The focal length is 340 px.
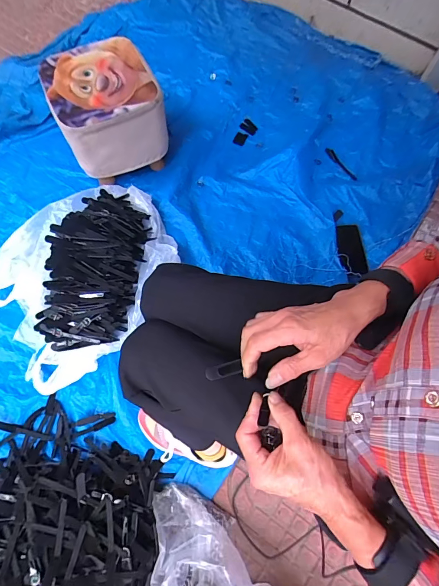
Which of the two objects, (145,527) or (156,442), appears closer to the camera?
(145,527)

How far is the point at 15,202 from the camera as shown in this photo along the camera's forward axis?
1014 millimetres

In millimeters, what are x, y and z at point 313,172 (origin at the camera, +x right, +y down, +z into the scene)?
(299, -382, 1079)

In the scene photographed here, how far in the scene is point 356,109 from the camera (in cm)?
119.9

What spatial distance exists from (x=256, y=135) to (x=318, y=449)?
1.06 metres

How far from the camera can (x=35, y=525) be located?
0.65 meters

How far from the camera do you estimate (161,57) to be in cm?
121.2

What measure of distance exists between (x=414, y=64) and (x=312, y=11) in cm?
44.5

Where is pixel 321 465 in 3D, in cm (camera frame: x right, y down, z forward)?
(9.2, 15.5, 30.5)

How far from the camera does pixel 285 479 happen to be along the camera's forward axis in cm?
30.2

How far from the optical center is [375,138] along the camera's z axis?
3.780ft

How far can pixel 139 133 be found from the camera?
2.842ft

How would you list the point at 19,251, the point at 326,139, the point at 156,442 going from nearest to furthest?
the point at 156,442, the point at 19,251, the point at 326,139

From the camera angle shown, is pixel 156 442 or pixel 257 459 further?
pixel 156 442

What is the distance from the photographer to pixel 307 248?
0.97 m

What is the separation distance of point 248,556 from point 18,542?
467mm

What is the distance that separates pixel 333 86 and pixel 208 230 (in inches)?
30.81

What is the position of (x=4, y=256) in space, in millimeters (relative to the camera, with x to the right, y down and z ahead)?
(-559, -94, 881)

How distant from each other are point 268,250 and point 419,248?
1.964ft

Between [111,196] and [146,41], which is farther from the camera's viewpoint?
[146,41]

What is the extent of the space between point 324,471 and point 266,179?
3.012 feet

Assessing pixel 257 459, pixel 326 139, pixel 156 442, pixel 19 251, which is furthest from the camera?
pixel 326 139

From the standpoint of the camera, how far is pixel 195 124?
112.0 centimetres
